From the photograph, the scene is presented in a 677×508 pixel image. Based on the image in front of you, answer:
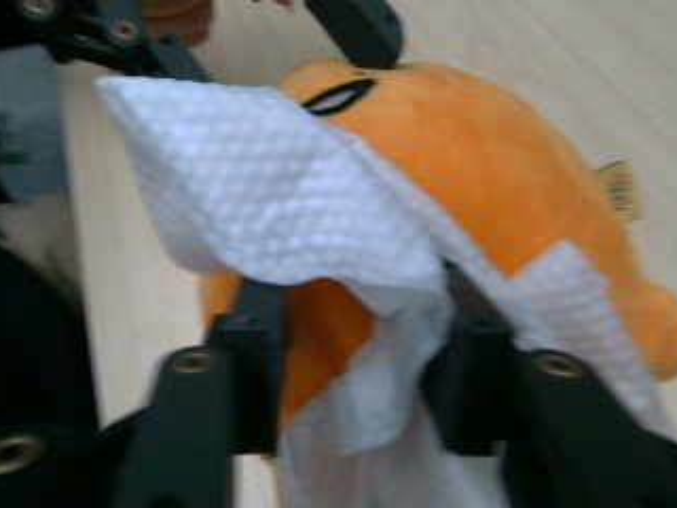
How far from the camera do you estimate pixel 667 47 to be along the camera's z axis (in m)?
0.259

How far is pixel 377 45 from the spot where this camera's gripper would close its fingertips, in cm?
7.9

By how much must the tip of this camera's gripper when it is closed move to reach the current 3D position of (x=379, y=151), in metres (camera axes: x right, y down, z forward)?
(0.011, -0.033, 0.007)

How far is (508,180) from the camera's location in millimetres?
122

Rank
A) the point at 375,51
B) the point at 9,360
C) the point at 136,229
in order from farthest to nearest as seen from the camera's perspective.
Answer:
1. the point at 9,360
2. the point at 136,229
3. the point at 375,51

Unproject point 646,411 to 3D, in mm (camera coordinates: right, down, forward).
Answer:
(63, 33, 100)

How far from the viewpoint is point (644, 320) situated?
105 mm

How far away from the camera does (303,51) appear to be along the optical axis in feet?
0.921

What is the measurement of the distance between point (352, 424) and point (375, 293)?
25 mm

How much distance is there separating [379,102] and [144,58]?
67 mm

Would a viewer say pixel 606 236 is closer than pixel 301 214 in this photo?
No

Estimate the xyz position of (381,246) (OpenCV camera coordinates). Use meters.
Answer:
(0.008, -0.001, 0.088)

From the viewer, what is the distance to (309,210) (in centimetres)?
8.7

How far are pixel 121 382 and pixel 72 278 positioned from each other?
155 millimetres

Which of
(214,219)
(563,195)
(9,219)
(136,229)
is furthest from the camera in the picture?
(9,219)

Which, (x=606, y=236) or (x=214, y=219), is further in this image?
(x=606, y=236)

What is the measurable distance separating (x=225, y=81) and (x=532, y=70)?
174 mm

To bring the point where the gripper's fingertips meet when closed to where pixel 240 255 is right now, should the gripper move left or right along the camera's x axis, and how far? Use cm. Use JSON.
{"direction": "left", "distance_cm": 1.8}

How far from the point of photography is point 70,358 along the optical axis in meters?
0.268

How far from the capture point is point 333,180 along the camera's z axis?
0.291 feet

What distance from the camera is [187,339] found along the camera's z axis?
0.194 meters

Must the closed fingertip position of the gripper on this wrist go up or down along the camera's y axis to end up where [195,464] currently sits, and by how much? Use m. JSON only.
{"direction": "down", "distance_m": 0.016}

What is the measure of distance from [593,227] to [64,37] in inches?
5.68

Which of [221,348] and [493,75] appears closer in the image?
[221,348]

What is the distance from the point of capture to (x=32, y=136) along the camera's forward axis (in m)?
1.190

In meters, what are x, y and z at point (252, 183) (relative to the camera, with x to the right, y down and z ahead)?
(-0.016, -0.013, 0.084)

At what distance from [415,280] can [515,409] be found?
0.090 feet
